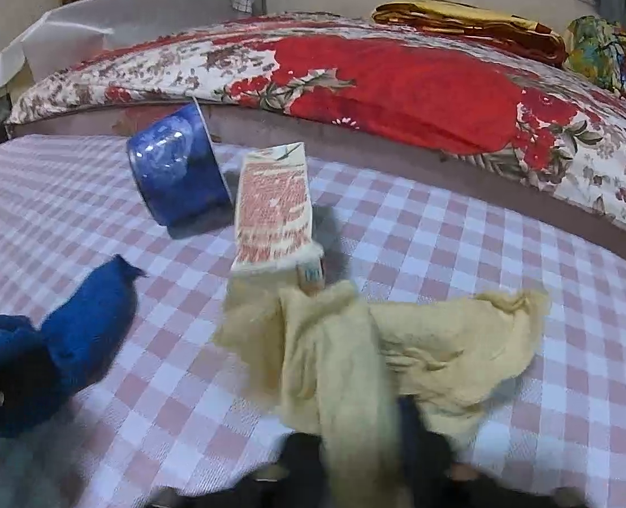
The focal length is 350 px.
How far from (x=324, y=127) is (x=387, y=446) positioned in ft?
0.918

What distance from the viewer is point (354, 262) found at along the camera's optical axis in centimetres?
19.8

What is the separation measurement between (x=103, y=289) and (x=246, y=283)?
0.367 ft

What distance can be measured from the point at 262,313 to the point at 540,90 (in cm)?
32.5

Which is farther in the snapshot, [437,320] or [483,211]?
[483,211]

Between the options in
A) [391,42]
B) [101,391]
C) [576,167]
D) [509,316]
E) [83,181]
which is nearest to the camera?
[509,316]

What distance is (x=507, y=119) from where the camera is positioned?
244 millimetres

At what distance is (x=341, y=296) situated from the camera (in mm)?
116

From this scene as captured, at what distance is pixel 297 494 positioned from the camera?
70mm

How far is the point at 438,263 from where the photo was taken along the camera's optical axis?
195mm

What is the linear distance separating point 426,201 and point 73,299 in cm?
24.5

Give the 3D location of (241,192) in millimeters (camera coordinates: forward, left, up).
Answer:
(168, 35, 31)

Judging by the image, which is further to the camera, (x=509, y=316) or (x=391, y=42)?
(x=391, y=42)

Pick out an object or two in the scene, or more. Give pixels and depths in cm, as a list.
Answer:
- red floral cover (415,90): 27.6 cm
- pale yellow cloth (415,345): 11.5 cm
- flattened red-and-white carton (273,209): 15.3 cm
- blue cloth (87,317): 15.9 cm

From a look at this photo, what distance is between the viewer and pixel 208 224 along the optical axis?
23.5 cm

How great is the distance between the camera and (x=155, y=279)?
197mm

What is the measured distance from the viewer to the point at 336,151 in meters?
0.311

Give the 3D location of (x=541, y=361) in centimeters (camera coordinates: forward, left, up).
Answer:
(14.0, -11.4, -5.1)
